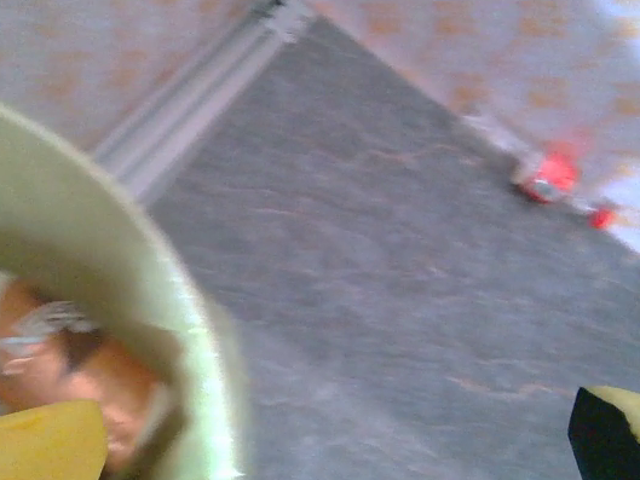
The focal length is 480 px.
**Question:** How far away from the viewer does the spot at (x=476, y=119) sit?
a: 627 mm b: 326 mm
**Answer:** a: 627 mm

**Question:** Distance from camera to the spot at (x=330, y=163) minus distance to the spot at (x=138, y=35): what is it?
a: 192 mm b: 53 mm c: 101 mm
**Answer:** c: 101 mm

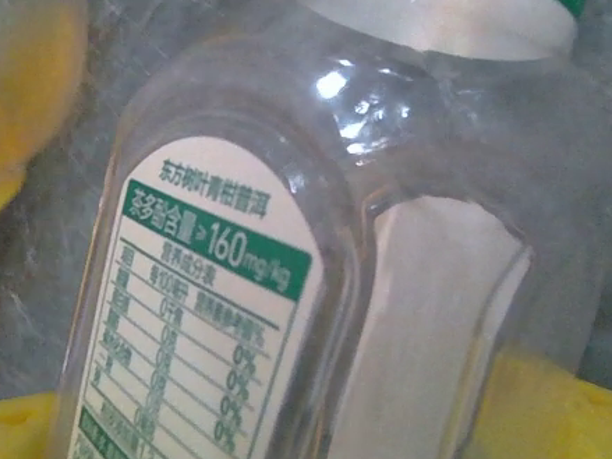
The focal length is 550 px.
**Question:** How far away from the viewer does the spot at (x=186, y=34) sit?
a: 60 mm b: 28 mm c: 130 mm
**Answer:** c: 130 mm

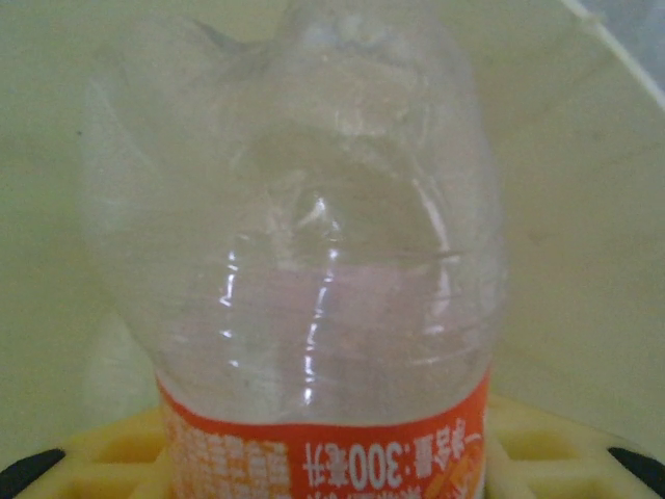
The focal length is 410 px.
**Question:** How far away from the viewer does the spot at (x=63, y=463) sit?
a: 113 mm b: 62 mm c: 34 mm
**Answer:** b: 62 mm

